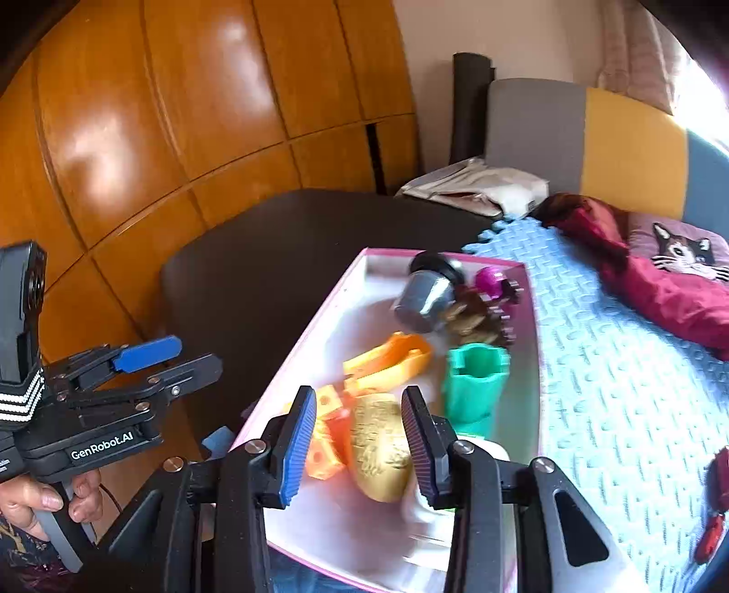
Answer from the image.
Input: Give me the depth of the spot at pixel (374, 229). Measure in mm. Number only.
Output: 477
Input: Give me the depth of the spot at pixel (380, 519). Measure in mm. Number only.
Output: 142
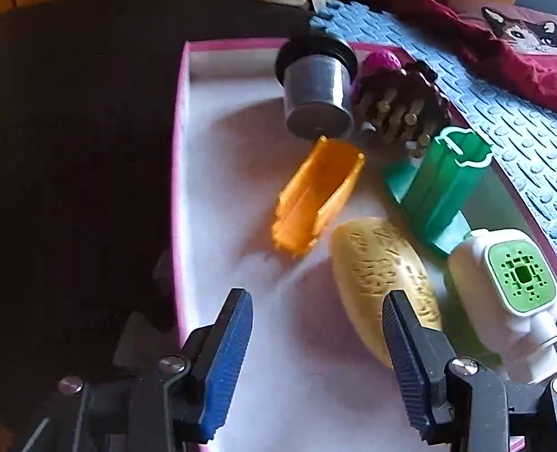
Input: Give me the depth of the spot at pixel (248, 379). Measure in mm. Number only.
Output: 140
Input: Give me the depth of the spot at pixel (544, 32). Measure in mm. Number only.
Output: 563
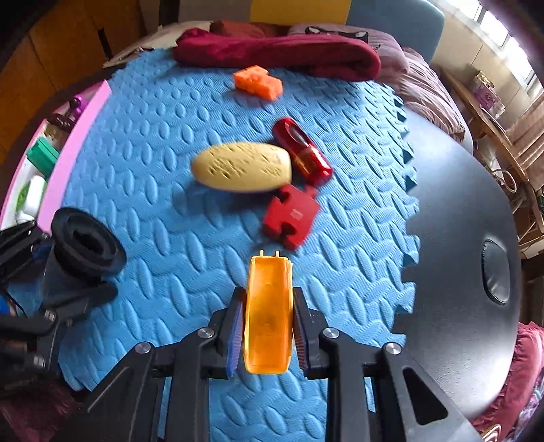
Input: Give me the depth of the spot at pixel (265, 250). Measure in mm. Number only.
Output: 151
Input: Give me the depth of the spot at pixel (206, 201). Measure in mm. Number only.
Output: 160
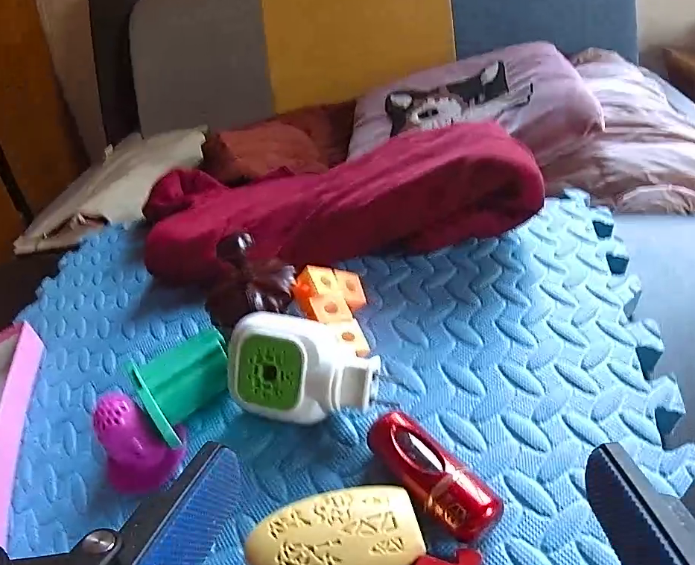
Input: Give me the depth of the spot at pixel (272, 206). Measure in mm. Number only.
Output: 368
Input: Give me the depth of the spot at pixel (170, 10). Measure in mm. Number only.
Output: 884
